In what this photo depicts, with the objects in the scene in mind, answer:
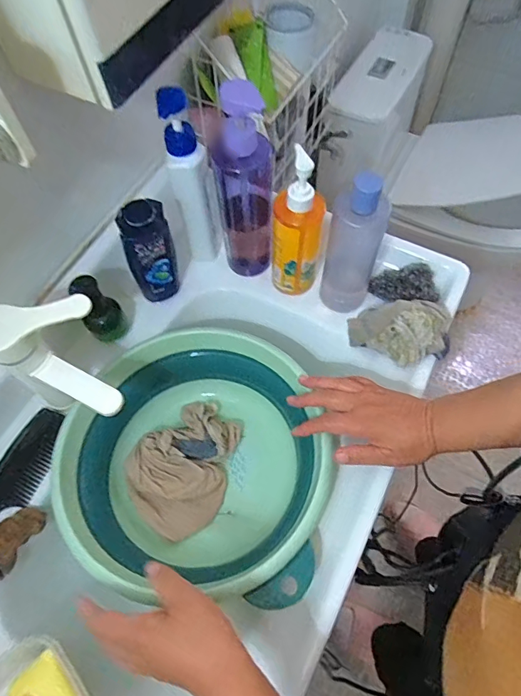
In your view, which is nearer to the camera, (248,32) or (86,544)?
(86,544)

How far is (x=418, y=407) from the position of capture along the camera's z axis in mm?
467

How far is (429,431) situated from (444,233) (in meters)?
0.885

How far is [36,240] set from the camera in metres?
0.539

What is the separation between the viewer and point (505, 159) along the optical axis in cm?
125.9

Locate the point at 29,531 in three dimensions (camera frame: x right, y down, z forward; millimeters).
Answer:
(-261, 207, 498)

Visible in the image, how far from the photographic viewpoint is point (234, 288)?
0.652 meters

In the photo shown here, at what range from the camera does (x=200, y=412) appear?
1.975ft

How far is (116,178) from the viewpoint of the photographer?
0.572m

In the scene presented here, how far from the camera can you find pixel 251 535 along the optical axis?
51.9 centimetres

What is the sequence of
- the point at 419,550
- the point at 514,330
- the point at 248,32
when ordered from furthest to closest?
the point at 514,330, the point at 419,550, the point at 248,32

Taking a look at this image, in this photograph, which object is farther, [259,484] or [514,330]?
[514,330]

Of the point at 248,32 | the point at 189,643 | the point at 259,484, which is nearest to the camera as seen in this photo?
the point at 189,643

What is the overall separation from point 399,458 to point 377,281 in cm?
26.0

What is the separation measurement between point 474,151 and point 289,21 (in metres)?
0.849

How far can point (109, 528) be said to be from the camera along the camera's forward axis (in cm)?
52.0

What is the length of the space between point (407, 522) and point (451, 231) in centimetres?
78.6

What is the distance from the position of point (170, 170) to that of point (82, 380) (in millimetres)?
263

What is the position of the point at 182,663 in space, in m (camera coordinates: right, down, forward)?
(-0.059, 0.239, 0.334)

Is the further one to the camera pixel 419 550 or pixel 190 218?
pixel 419 550

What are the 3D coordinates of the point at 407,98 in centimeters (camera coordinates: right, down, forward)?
(44.7, -75.7, 133.8)

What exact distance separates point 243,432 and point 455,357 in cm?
107.5

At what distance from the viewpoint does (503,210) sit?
1.188 meters
